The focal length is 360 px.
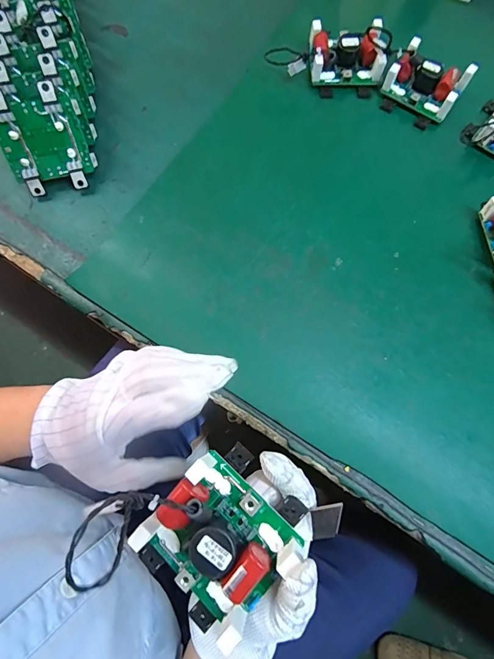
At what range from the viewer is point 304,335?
1.192 feet

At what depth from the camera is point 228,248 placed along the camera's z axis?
394 mm

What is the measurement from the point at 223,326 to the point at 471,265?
10.81 inches

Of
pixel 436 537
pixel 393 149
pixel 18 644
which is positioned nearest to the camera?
pixel 18 644

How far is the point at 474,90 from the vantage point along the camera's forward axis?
1.483 feet

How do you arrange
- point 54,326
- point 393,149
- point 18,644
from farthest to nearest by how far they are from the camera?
point 54,326 → point 393,149 → point 18,644

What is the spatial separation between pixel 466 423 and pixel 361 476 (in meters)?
0.113

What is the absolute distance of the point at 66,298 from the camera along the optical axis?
0.378 metres

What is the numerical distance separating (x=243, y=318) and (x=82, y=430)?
181mm

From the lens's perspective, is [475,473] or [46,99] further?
[46,99]

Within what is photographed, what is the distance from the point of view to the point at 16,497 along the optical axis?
25.4 cm

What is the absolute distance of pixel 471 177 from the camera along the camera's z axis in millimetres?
448

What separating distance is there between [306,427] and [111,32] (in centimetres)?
57.1

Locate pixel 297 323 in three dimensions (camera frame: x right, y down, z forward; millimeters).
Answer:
(52, -7, 367)

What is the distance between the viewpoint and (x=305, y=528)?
234 millimetres

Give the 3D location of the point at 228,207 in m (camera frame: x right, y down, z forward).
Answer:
(-0.021, -0.139, 0.409)

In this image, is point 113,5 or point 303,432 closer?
point 303,432

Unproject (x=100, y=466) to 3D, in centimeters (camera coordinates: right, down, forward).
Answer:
(-10.7, 10.0, 26.1)

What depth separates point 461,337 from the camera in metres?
0.364

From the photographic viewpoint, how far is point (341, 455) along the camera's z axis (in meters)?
0.331

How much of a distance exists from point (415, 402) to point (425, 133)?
33.9 centimetres

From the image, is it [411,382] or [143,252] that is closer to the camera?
[411,382]

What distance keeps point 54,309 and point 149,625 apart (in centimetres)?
105.8
